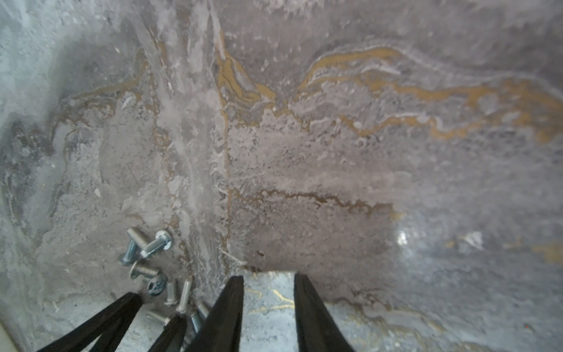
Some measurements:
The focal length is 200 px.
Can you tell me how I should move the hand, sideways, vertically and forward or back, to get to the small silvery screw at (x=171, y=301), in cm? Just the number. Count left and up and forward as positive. [6.4, -3.7, 1.6]
